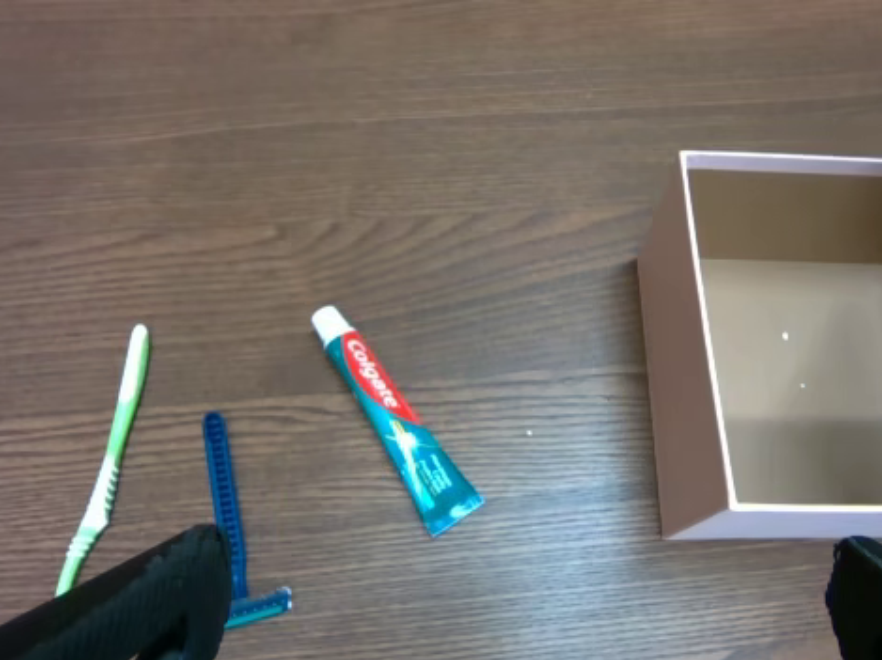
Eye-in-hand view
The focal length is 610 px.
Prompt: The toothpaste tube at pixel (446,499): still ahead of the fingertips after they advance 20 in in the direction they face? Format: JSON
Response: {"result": false}

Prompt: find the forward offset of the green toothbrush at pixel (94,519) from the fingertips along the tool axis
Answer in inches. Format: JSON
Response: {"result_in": 6.7}

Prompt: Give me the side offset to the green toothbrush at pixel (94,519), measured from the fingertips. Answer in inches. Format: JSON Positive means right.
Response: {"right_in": -9.0}

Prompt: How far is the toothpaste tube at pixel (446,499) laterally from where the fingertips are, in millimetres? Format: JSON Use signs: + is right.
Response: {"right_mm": -46}

